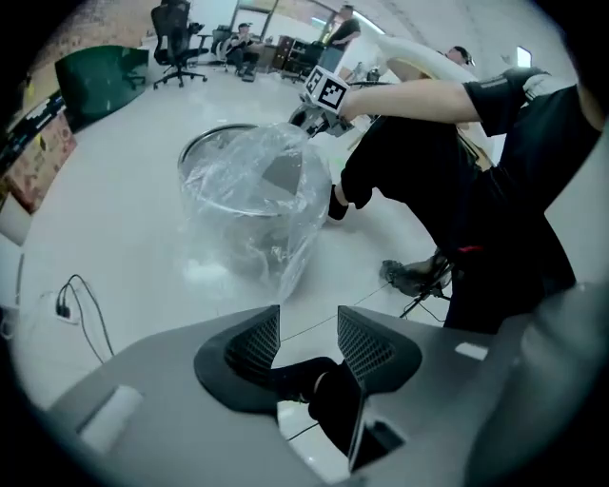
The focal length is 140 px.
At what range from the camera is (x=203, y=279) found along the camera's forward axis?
1.174 feet

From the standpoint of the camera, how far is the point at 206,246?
398 mm

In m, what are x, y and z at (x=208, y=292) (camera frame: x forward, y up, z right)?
(0.349, -0.154, -0.278)

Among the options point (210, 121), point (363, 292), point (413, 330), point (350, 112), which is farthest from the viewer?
point (210, 121)

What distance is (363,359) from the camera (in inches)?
2.55

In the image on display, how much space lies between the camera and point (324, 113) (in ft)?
0.826

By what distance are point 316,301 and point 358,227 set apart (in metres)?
0.414

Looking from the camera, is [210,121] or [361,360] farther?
[210,121]

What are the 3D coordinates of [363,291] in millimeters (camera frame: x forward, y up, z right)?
(525, -209, 227)

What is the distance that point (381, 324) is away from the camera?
6.1 centimetres

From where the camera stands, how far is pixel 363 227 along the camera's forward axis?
69.5 centimetres

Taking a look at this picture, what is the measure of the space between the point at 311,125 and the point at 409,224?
39.29 inches

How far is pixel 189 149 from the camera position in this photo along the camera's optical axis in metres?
0.176

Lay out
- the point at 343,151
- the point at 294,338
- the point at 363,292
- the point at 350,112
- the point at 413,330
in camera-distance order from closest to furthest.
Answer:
the point at 413,330, the point at 350,112, the point at 294,338, the point at 363,292, the point at 343,151

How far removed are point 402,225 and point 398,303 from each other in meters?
0.549

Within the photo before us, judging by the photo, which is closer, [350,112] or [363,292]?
[350,112]

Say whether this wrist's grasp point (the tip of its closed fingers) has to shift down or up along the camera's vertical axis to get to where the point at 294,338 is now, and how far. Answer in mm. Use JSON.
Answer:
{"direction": "down", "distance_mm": 242}

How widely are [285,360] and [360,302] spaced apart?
323mm

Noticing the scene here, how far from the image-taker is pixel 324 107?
23.4 cm

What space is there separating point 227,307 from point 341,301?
366mm

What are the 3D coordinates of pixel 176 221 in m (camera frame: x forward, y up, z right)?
(0.388, 0.060, -0.443)

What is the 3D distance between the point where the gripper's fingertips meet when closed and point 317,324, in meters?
0.375

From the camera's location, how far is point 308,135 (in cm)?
29.2

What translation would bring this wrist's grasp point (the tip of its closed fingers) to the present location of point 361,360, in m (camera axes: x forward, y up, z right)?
(-0.043, -0.018, 0.024)

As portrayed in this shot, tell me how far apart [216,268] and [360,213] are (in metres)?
0.699

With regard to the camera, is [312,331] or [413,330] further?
[312,331]

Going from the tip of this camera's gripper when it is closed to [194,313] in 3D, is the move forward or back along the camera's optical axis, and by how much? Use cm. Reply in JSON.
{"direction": "forward", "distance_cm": 19.9}
